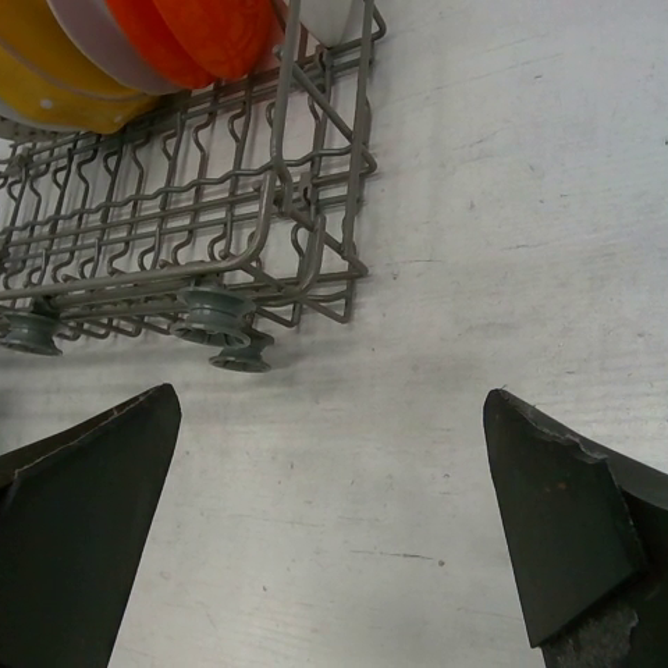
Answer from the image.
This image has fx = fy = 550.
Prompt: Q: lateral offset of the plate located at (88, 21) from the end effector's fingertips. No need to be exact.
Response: Roughly 14 cm to the left.

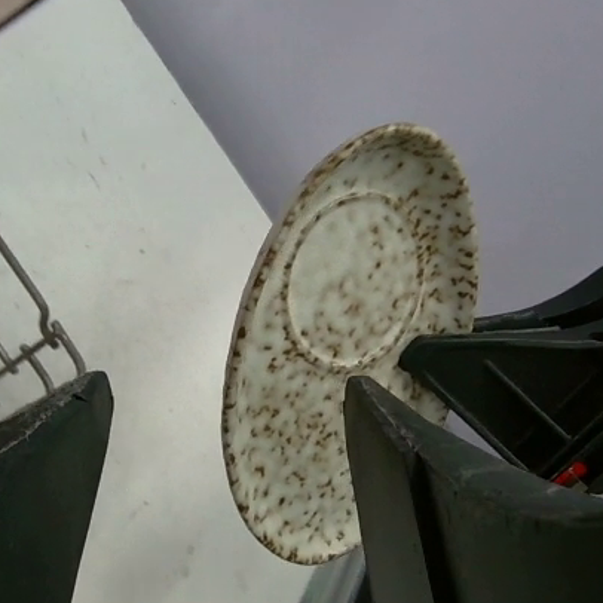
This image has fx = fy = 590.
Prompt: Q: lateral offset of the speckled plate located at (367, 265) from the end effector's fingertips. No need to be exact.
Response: Roughly 5 cm to the right.

